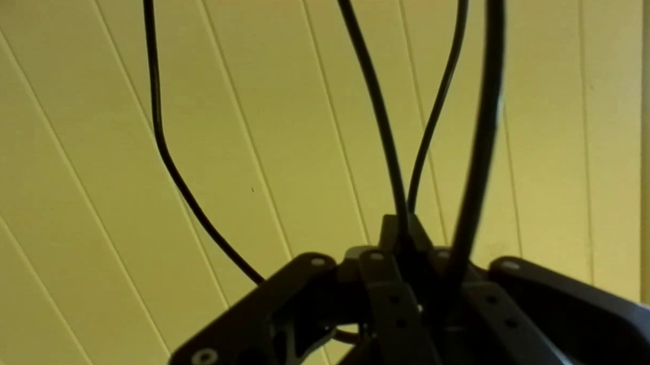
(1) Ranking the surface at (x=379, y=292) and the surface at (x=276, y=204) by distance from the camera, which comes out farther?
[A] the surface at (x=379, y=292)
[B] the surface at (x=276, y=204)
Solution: B
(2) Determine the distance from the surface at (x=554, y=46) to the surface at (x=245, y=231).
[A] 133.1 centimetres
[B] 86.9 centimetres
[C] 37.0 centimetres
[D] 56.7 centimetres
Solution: C
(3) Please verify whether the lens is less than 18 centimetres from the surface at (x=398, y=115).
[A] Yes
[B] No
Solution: B
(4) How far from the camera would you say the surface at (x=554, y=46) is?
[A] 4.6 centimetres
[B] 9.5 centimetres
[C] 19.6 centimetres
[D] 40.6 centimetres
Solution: D
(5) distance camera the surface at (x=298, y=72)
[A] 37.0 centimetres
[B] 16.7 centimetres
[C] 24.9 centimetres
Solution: A
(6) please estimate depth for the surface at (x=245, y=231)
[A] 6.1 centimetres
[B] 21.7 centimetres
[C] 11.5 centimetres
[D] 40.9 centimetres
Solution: D
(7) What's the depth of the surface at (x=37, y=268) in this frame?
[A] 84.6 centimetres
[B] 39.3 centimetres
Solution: B
